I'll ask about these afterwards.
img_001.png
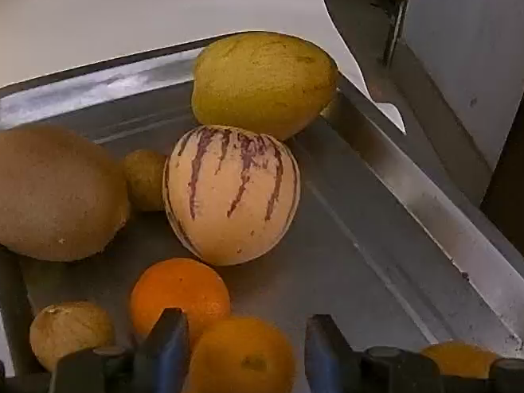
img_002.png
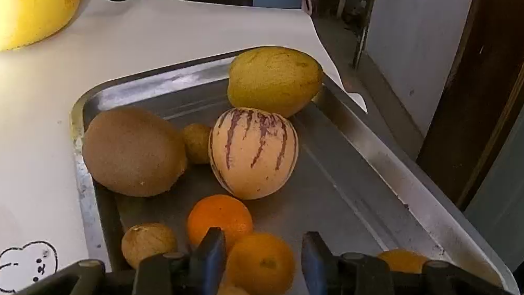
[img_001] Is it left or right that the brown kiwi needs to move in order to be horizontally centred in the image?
right

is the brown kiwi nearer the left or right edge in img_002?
left

